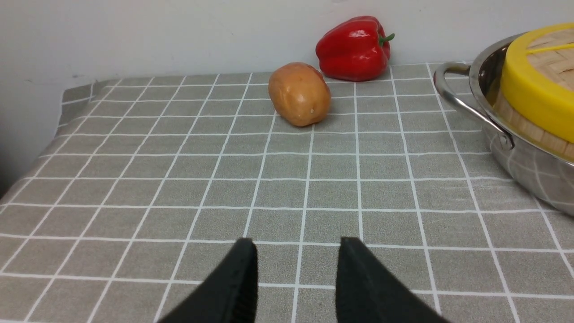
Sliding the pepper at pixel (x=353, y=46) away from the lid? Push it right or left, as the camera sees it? left
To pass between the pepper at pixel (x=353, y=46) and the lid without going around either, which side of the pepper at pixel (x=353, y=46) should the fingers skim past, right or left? right
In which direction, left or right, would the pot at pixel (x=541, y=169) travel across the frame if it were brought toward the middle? left
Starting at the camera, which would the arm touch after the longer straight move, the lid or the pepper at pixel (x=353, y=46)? the pepper
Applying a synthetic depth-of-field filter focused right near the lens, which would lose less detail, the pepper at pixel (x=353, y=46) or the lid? the lid
